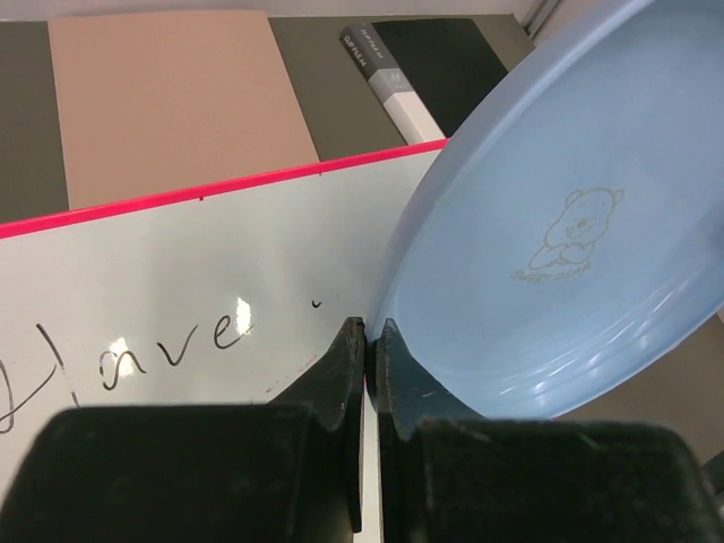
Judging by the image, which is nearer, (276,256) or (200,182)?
(276,256)

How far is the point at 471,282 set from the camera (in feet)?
0.533

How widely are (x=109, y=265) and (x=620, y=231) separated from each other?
0.740 ft

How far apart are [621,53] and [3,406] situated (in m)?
0.267

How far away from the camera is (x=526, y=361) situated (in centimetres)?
21.1

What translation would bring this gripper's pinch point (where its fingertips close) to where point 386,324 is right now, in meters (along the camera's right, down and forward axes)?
(0.005, -0.004, -0.016)

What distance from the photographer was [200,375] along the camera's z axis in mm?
232

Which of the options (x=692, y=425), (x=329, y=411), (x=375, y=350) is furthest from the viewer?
(x=692, y=425)

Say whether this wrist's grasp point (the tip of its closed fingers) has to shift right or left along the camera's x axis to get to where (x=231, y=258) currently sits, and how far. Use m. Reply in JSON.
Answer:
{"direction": "left", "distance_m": 0.072}

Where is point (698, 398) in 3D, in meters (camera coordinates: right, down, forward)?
(0.393, 0.150, 0.519)

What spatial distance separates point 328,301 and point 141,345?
0.333 feet

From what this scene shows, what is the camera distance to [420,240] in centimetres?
10.5

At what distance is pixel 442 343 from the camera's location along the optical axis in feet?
0.579

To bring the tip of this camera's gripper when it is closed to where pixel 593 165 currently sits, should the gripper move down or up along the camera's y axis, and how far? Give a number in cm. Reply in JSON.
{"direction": "up", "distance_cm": 5.6}

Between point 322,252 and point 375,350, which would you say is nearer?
point 375,350

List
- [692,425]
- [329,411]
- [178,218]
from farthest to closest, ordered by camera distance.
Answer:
[692,425]
[178,218]
[329,411]

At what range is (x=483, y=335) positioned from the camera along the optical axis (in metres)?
0.189

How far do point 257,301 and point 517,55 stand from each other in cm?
66.2

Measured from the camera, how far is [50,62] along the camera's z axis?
1.486 feet

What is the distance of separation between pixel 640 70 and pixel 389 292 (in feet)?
0.324

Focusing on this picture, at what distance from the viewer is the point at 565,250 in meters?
0.176

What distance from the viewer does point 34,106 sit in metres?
0.428

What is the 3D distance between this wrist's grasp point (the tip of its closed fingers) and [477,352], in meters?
0.066

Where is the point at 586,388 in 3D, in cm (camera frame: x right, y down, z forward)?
(11.0, 5.8, 22.0)

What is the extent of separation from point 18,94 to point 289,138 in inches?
10.37

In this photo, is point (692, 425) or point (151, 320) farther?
point (692, 425)

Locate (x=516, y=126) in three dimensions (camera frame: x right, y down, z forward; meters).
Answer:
(0.041, -0.041, 0.122)
